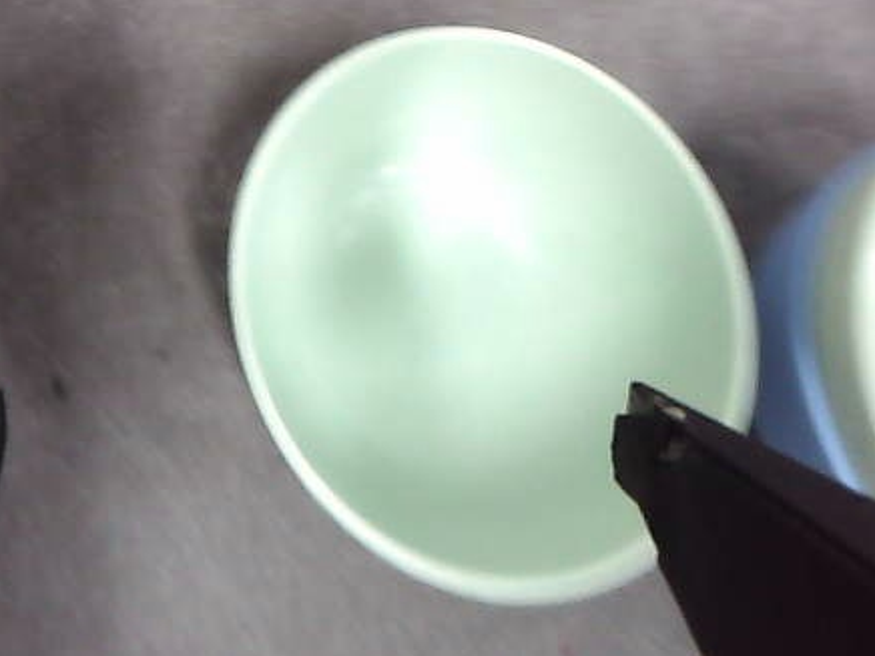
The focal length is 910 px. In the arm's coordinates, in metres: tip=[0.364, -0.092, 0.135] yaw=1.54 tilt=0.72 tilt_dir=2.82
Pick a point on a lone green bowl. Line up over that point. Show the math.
Lone green bowl: pixel (492, 315)
Going straight down, the gripper lands at: (204, 475)
Gap right in the image ≈ 0.087 m
Gap up in the image ≈ 0.049 m
Image right, in the arm's axes = (cos(yaw), sin(yaw)) = (cos(1.54), sin(1.54)) = (0.031, 1.000)
Image up, in the arm's axes = (-sin(yaw), cos(yaw)) = (-1.000, 0.031)
Move = gap right × image right + gap up × image up = 0.087 × (0.031, 1.000) + 0.049 × (-1.000, 0.031) = (-0.046, 0.089) m
Goal = tip + move = (0.364, -0.092) + (-0.046, 0.089) = (0.318, -0.003) m
Length of the move = √((-0.046)² + 0.089²) = 0.100 m
Lined up to begin with (within 0.02 m)? 0.100 ≥ 0.02, so no
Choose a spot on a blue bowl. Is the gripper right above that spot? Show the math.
Blue bowl: pixel (793, 356)
Going straight down, the gripper lands at: (204, 475)
Gap right in the image ≈ 0.152 m
Gap up in the image ≈ 0.031 m
Image right, in the arm's axes = (cos(yaw), sin(yaw)) = (cos(1.54), sin(1.54)) = (0.031, 1.000)
Image up, in the arm's axes = (-sin(yaw), cos(yaw)) = (-1.000, 0.031)
Move = gap right × image right + gap up × image up = 0.152 × (0.031, 1.000) + 0.031 × (-1.000, 0.031) = (-0.026, 0.153) m
Goal = tip + move = (0.364, -0.092) + (-0.026, 0.153) = (0.338, 0.061) m
Length of the move = √((-0.026)² + 0.153²) = 0.155 m
Lined up (within 0.02 m)? 0.155 ≥ 0.02, so no
